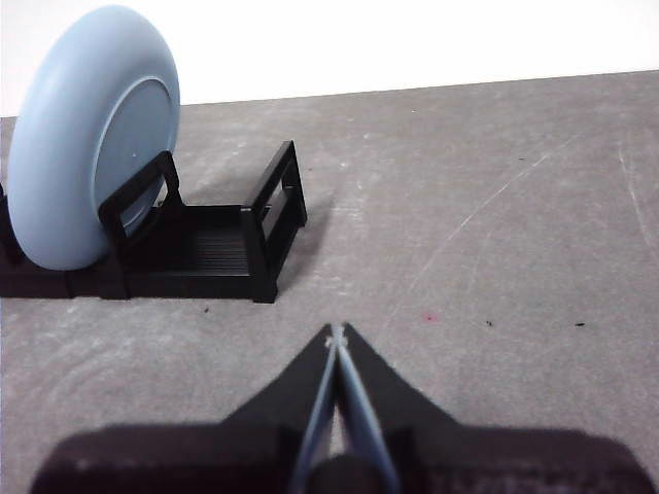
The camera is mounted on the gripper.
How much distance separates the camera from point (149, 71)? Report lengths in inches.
12.8 inches
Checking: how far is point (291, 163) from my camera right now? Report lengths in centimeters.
38.7 centimeters
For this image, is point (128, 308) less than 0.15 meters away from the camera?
no
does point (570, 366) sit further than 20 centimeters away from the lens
yes
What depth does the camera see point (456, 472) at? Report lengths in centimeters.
5.2 centimeters
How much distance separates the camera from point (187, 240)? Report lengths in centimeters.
41.0 centimeters
